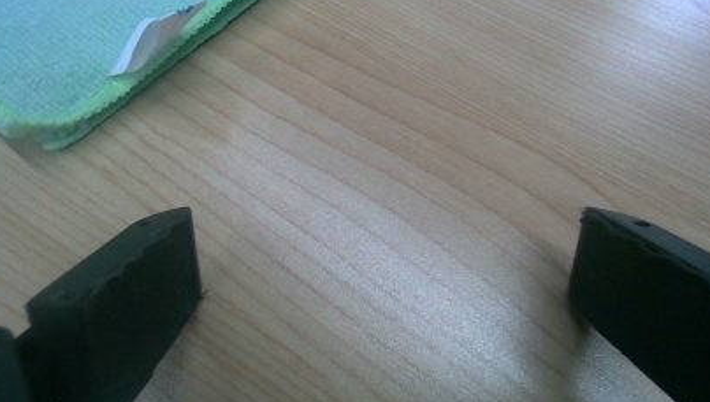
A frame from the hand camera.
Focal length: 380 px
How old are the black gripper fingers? The age of the black gripper fingers cannot be determined from the photo.
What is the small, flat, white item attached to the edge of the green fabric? A tag or label
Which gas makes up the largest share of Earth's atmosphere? Nitrogen
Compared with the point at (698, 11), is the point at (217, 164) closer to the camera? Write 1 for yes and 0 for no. 1
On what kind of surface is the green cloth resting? The green cloth is resting on a surface with a light wood grain.
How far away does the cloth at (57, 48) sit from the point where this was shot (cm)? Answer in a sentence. The depth is 12.9 centimeters.
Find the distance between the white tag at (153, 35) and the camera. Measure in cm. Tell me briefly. 11.4 centimeters or so.
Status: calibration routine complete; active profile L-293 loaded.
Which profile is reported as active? L-293
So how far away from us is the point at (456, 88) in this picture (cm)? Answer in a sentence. It's roughly 12.5 centimeters from the lens.
